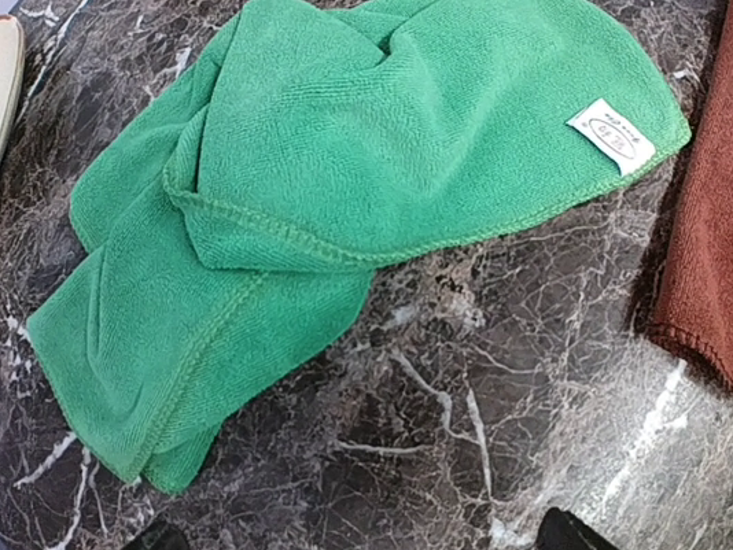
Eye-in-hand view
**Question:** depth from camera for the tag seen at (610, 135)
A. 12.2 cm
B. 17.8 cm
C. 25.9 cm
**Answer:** B.

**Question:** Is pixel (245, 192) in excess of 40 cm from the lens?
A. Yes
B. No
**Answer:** B.

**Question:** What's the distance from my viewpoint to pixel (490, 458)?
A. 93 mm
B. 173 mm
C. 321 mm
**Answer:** B.

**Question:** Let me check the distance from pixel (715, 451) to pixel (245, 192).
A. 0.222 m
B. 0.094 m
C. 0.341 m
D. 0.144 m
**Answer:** A.

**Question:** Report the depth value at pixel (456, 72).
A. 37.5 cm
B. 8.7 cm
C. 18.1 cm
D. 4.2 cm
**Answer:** C.

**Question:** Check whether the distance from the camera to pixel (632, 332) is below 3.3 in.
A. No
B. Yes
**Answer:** A.

